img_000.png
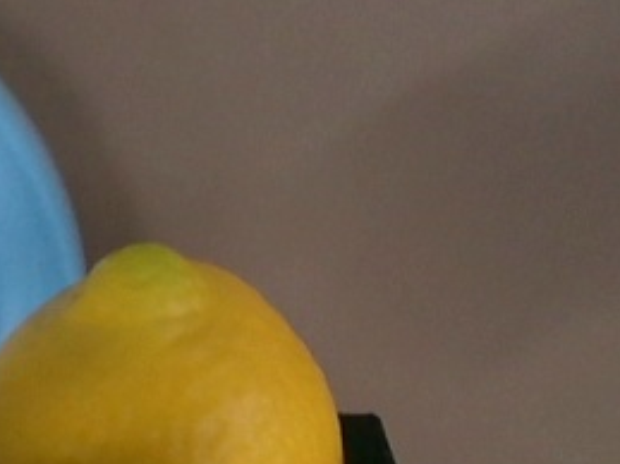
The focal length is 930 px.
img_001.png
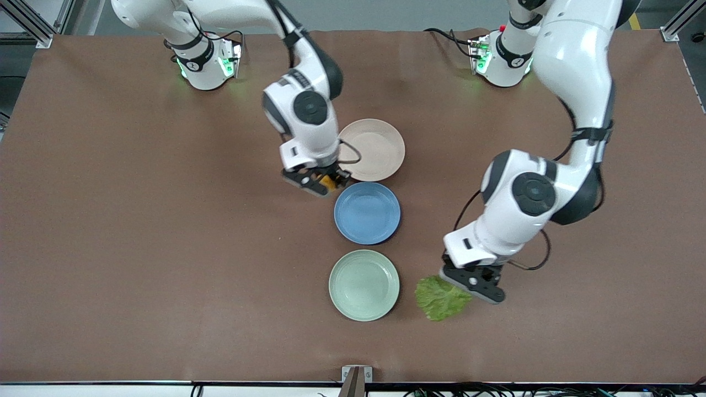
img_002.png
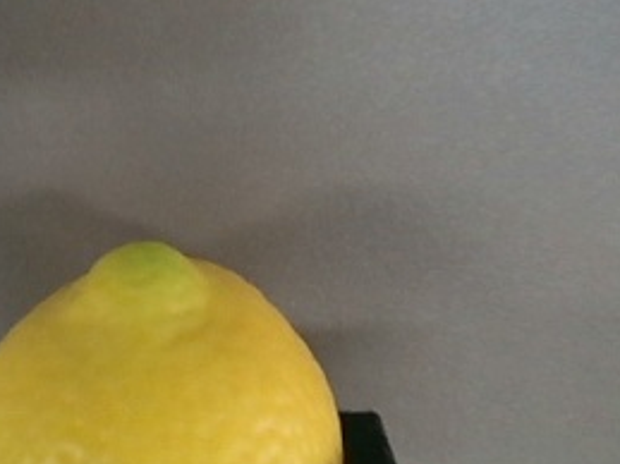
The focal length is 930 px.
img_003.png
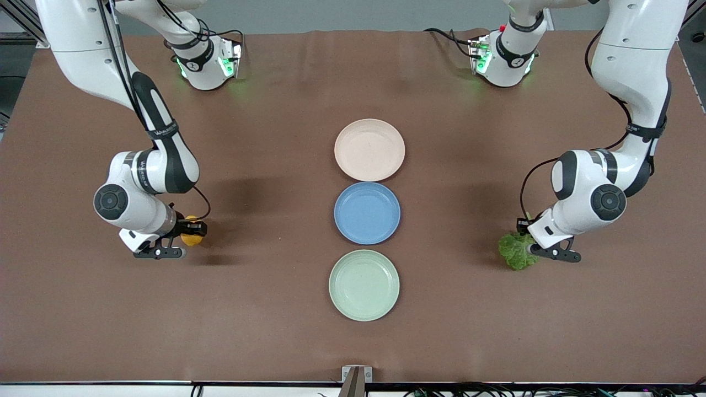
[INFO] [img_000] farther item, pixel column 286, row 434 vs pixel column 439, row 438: pixel column 439, row 438
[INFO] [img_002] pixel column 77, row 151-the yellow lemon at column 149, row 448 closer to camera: the yellow lemon at column 149, row 448
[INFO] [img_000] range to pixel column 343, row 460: 145 millimeters
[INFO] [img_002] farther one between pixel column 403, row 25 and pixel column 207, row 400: pixel column 403, row 25
